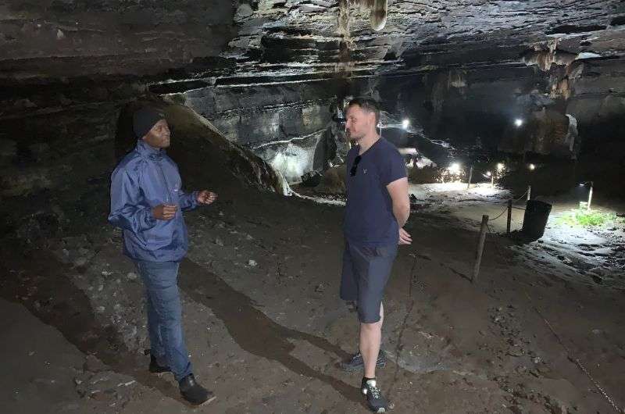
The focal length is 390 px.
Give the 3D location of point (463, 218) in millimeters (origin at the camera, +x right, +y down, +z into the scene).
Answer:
(4696, 352, 12062)

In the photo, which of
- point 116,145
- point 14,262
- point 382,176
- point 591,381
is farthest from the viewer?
point 116,145

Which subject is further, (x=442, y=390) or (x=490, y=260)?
(x=490, y=260)

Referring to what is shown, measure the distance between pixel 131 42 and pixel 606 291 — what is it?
7.97m

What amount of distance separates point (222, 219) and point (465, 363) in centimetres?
439

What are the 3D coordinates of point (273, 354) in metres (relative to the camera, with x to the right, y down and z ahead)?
(-0.37, 1.38, 3.64)

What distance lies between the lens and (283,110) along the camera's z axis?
54.4ft

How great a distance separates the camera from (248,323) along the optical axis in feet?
13.5

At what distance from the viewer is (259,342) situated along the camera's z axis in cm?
381

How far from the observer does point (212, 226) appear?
6234 mm

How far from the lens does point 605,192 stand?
15156 millimetres

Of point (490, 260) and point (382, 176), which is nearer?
point (382, 176)

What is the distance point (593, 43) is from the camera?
11.3 m

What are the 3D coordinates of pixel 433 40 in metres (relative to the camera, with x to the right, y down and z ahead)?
(3.55, -4.87, 11.34)

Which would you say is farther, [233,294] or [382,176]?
[233,294]

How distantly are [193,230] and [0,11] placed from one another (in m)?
3.34

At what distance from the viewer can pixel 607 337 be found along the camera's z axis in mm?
4109

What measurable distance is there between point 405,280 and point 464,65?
14382 millimetres

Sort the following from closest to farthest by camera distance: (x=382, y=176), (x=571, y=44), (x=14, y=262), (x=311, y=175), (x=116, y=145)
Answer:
(x=382, y=176) → (x=14, y=262) → (x=116, y=145) → (x=571, y=44) → (x=311, y=175)

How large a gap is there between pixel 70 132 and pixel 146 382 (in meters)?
5.22

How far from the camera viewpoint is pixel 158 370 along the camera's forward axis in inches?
128

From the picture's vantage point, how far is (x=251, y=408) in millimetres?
3004

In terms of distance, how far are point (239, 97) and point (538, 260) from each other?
1148 centimetres
